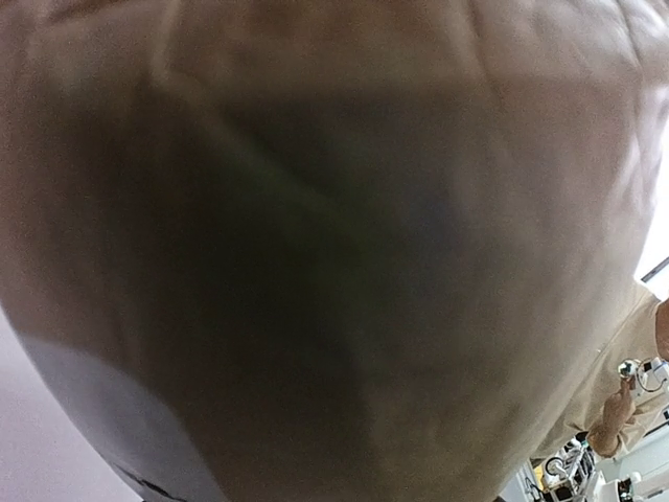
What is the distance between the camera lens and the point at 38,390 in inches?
7.36

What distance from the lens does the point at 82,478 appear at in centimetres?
17.1

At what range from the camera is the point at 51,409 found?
0.187 meters

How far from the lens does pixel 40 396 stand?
18.5 centimetres

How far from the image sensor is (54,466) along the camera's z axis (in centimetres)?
16.2
